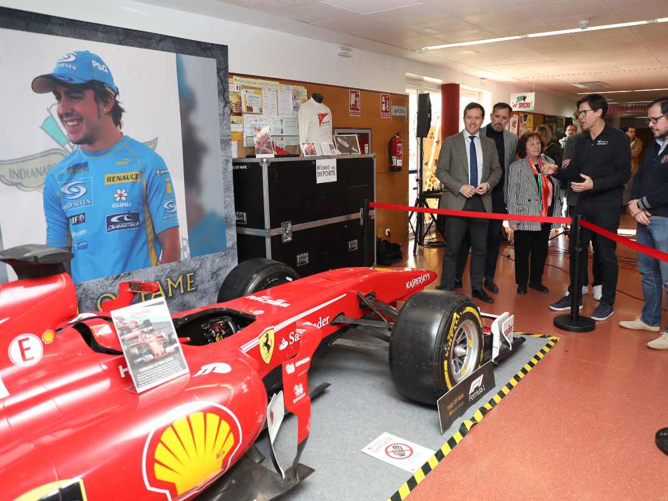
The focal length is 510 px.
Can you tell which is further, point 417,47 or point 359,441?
point 417,47

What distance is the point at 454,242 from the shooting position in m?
4.63

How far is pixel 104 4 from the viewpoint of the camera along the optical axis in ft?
13.9

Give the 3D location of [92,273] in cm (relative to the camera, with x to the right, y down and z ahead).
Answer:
(-168, 16, 363)

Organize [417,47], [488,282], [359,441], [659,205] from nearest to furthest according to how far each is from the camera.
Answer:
[359,441], [659,205], [488,282], [417,47]

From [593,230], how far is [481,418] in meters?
1.81

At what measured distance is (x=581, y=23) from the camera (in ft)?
19.5

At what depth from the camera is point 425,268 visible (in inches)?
248

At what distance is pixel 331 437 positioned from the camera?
8.23ft

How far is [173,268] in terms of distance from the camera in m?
4.17

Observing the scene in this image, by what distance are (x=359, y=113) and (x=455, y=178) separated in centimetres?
294

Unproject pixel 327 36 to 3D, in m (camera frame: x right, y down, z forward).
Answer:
(-0.07, -2.58, 6.19)

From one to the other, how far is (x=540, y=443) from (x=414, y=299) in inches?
36.0

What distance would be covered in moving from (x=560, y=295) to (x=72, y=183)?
426 cm

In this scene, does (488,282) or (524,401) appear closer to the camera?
(524,401)

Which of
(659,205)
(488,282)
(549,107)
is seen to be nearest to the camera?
(659,205)

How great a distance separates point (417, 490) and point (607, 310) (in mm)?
2830

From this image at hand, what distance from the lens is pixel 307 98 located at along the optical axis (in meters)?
6.29

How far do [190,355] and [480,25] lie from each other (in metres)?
5.47

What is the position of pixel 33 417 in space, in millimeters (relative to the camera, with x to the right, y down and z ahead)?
(-921, 512, 1608)

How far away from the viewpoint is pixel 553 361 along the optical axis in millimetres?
3359

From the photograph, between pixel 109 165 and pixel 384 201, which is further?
pixel 384 201

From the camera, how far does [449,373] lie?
259cm
